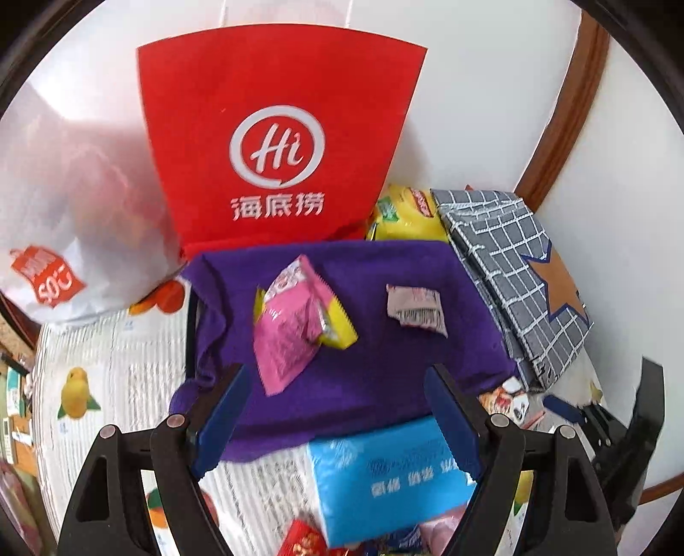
The Euclidean distance from the pink-and-yellow packet near (x=295, y=329) to the red paper bag near (x=278, y=128) measures 0.173m.
To grasp the pink-and-yellow packet near (x=295, y=329), the gripper must open about 0.093m.
Between the small pale sachet near (x=417, y=310) and the pink-and-yellow packet near (x=295, y=329), the greater distance from the camera belongs to the small pale sachet.
